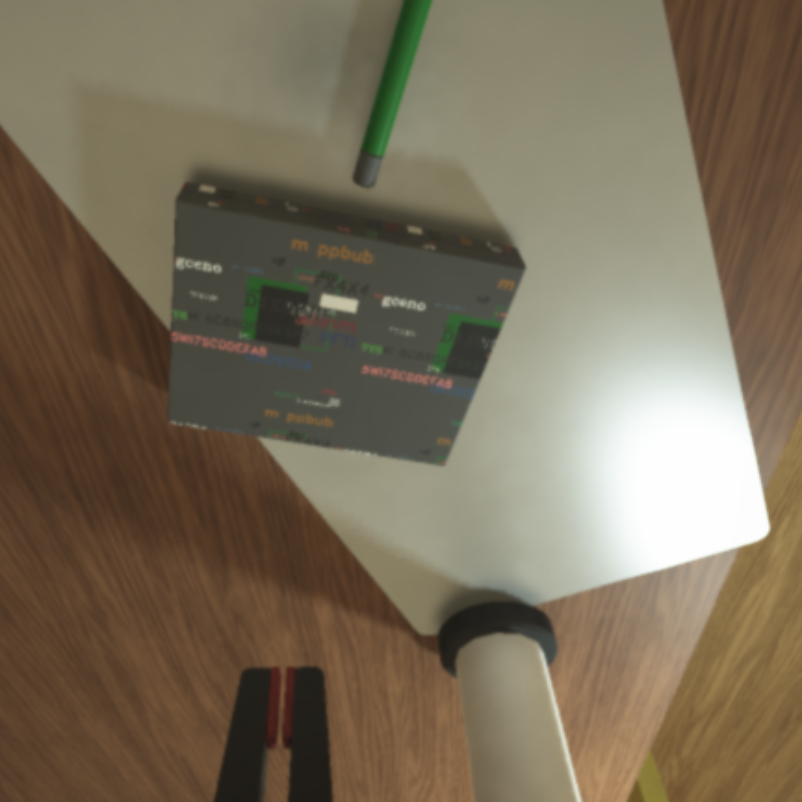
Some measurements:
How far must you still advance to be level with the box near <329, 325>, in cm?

~21.0cm

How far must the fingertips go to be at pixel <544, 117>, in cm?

~25.4cm

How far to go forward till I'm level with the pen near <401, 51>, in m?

~0.219m

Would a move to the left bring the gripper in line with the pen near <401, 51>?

No

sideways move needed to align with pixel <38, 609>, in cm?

Left 21.9cm

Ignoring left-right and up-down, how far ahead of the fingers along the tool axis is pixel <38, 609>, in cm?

~24.3cm

